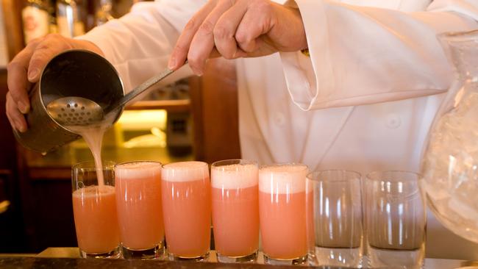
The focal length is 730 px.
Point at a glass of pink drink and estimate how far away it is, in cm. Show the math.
Pixel: (235, 209)
Opposite edges: (234, 159), (237, 262)
Size in the image = sqrt((237 - 234)**2 + (262 - 159)**2) = 103 px
Physical size ~ 10.5 cm
Depth = focal length * physical size / size in the image = 730 * 10.5 / 103 = 74.4 cm
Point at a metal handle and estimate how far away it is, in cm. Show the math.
Pixel: (139, 90)
Opposite edges: (104, 112), (187, 60)
Size in the image = sqrt((187 - 104)**2 + (112 - 60)**2) = 98 px
Physical size ~ 10.6 cm
Depth = focal length * physical size / size in the image = 730 * 10.6 / 98 = 79.0 cm
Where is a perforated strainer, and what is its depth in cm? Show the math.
Pixel: (93, 109)
Opposite edges: (54, 118), (173, 71)
Size in the image = sqrt((173 - 54)**2 + (118 - 71)**2) = 128 px
Physical size ~ 14.7 cm
Depth = focal length * physical size / size in the image = 730 * 14.7 / 128 = 83.8 cm
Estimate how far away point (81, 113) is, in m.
0.84
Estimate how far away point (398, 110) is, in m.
0.94
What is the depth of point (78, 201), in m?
0.79
